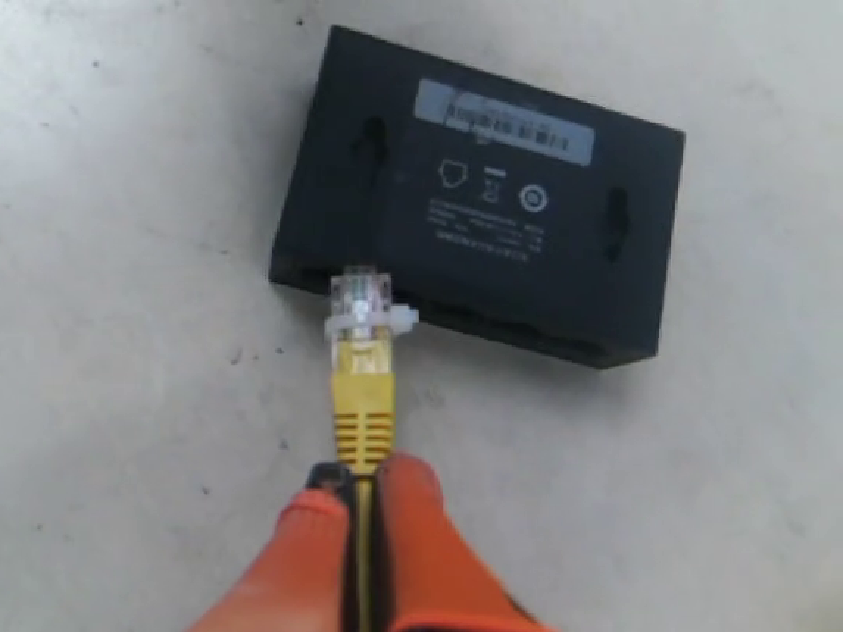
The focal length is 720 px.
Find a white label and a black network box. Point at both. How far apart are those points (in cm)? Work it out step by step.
White label: pixel (505, 121), depth: about 15.4 cm
Black network box: pixel (490, 199), depth: about 14.9 cm
Difference in the image plane: about 1.8 cm
Depth difference = 15.4 - 14.9 = 0.5 cm
Distance = sqrt(difference in the image plane^2 + depth difference^2) = sqrt(1.8^2 + 0.5^2) = 1.9 cm
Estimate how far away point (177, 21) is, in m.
0.171
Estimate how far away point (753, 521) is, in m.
0.170
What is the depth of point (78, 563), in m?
0.144
